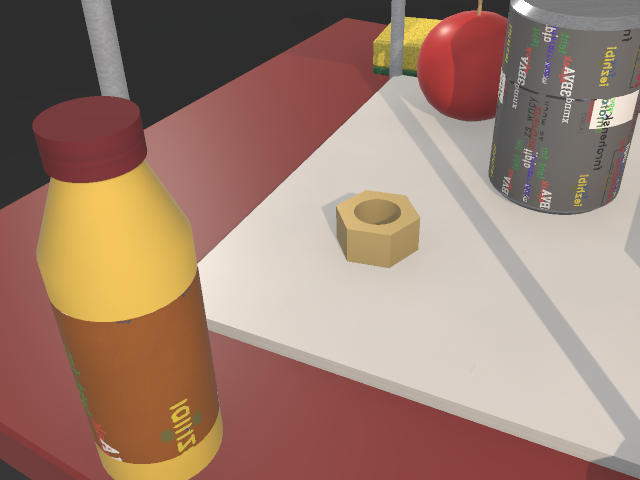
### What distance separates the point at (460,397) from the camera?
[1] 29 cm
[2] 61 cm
[1] 29 cm

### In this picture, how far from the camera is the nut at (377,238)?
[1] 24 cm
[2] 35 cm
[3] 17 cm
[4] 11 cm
[2] 35 cm

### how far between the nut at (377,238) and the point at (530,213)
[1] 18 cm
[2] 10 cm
[2] 10 cm

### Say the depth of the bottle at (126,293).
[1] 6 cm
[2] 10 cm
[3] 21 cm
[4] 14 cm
[3] 21 cm

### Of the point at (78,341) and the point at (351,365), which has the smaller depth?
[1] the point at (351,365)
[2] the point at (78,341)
[2] the point at (78,341)

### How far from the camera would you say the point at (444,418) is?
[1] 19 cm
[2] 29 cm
[2] 29 cm

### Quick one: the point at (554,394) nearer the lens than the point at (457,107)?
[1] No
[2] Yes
[2] Yes

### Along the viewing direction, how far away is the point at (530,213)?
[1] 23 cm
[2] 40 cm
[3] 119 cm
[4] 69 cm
[2] 40 cm

